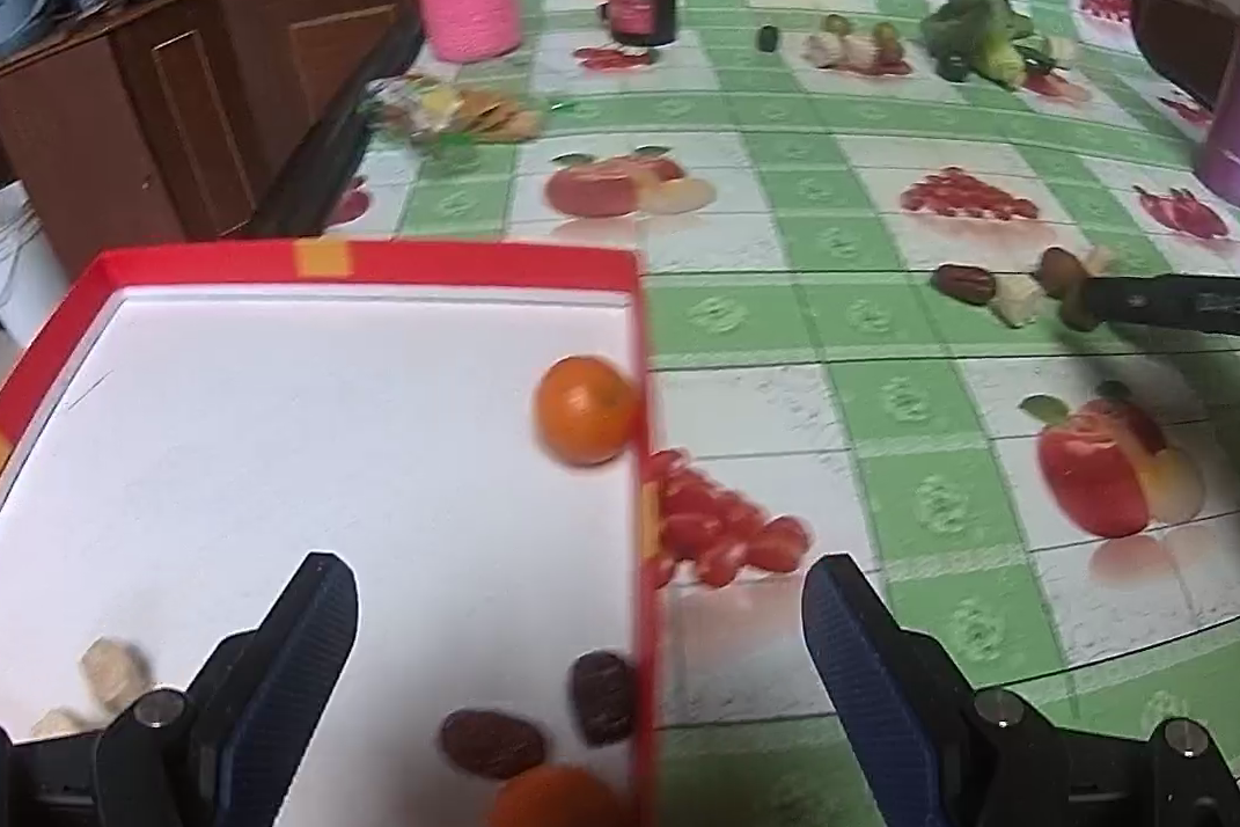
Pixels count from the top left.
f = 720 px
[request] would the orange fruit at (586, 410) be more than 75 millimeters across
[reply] Nope.
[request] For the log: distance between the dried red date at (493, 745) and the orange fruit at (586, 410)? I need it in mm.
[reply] 105
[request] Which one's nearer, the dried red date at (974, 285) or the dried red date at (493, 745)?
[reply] dried red date at (493, 745)
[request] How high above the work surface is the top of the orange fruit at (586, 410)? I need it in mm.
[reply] 35
